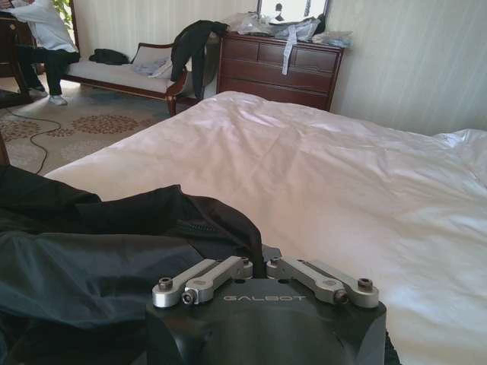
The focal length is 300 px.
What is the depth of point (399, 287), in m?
0.464
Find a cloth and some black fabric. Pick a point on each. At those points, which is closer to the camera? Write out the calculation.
Cloth: at (46, 24), depth: about 302.7 cm
Black fabric: at (103, 56), depth: about 356.8 cm
Depths: 302.7 < 356.8
Closer to the camera: cloth
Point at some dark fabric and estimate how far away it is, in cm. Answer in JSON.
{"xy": [56, 61], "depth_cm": 306.2}
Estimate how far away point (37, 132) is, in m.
2.457
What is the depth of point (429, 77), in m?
2.892
